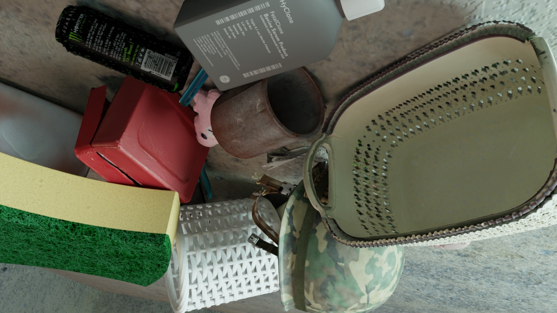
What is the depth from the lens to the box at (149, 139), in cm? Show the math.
Opposite edges: (83, 117), (207, 154)
Physical size across the view ≈ 17.6 cm
Size in pixels = sqrt((207 - 83)^2 + (154 - 117)^2) = 129 px
Focal length ≈ 400 px
Distance from the camera = focal length * physical size / size in pixels = 400 * 17.6 / 129 = 54.6 cm
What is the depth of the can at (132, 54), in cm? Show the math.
Opposite edges: (57, 21), (189, 73)
Physical size across the view ≈ 15.6 cm
Size in pixels = sqrt((189 - 57)^2 + (73 - 21)^2) = 142 px
Distance from the camera = focal length * physical size / size in pixels = 400 * 15.6 / 142 = 43.9 cm
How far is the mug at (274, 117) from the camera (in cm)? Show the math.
Opposite edges: (212, 131), (323, 98)
Physical size across the view ≈ 13.6 cm
Size in pixels = sqrt((323 - 212)^2 + (131 - 98)^2) = 116 px
Distance from the camera = focal length * physical size / size in pixels = 400 * 13.6 / 116 = 46.9 cm
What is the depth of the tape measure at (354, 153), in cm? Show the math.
Opposite edges: (327, 152), (379, 158)
Physical size across the view ≈ 7.1 cm
Size in pixels = sqrt((379 - 327)^2 + (158 - 152)^2) = 52 px
Distance from the camera = focal length * physical size / size in pixels = 400 * 7.1 / 52 = 54.6 cm
